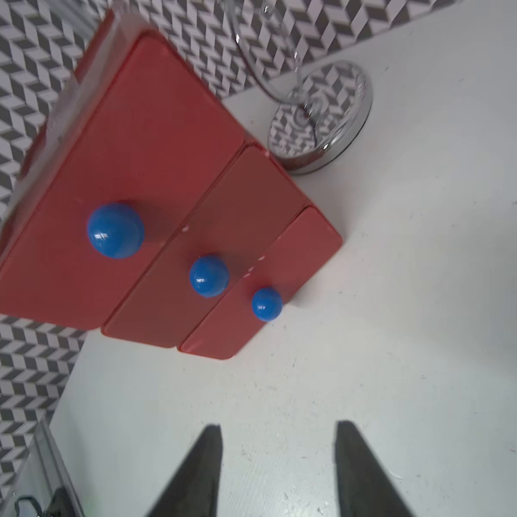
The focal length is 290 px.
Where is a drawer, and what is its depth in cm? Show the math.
Location: (254, 201)
Edges: (135, 340), (280, 169)
Size in the image = sqrt((280 - 135)**2 + (340 - 169)**2) = 224 px
Actual size ~ 17.9 cm
Depth = focal length * actual size / size in the image = 290 * 17.9 / 224 = 23.2 cm
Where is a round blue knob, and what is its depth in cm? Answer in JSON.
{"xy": [113, 227], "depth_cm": 16.6}
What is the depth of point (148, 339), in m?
0.256
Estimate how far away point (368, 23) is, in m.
0.386
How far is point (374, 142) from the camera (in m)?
0.309
